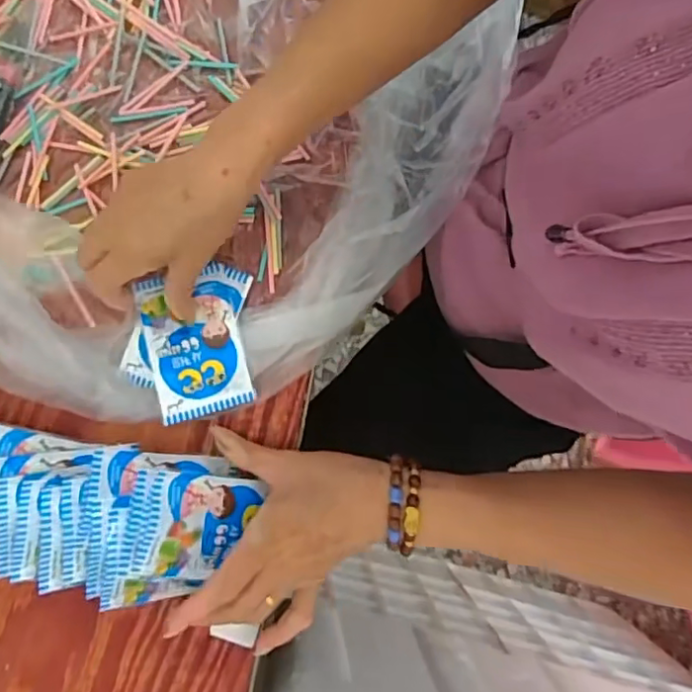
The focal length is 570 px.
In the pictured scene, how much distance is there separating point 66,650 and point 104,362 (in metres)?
0.200

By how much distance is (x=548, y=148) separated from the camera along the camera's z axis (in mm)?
298

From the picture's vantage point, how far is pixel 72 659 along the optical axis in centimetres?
41.6

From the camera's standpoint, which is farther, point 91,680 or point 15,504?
point 91,680

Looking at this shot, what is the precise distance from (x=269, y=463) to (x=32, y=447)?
164 mm

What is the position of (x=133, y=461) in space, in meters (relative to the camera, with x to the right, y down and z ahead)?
(-0.148, 0.074, 0.386)

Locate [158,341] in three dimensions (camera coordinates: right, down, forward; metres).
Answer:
(-0.139, -0.007, 0.402)

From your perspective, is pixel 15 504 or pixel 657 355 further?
pixel 15 504

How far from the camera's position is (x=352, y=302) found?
0.408m

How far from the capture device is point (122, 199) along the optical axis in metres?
0.356

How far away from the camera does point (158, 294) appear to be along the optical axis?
1.309ft

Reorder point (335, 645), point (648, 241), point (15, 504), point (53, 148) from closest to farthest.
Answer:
point (648, 241) → point (15, 504) → point (53, 148) → point (335, 645)

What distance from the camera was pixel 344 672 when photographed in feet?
1.704

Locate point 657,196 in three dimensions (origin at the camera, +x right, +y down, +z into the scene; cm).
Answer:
(12.4, -6.5, 24.3)

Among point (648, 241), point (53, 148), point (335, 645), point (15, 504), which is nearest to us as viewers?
point (648, 241)

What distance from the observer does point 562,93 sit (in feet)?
0.870

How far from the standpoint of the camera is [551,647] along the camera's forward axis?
2.818 feet

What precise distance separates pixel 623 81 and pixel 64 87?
39.5 cm

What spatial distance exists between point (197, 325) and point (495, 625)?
25.68 inches

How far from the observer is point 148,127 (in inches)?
16.14

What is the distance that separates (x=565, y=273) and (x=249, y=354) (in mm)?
219

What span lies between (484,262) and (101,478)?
1.007 ft

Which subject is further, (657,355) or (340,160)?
(340,160)
